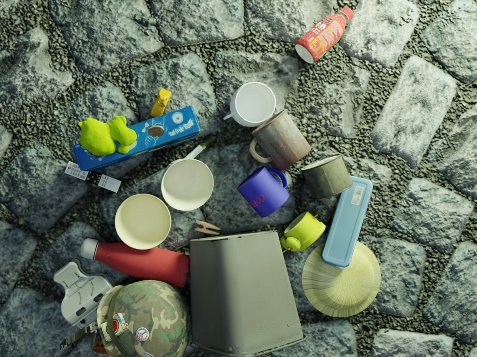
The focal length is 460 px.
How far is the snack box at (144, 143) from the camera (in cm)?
92.9
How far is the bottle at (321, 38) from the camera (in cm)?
100.7
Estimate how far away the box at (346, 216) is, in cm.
102.5
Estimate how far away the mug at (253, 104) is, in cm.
100.0
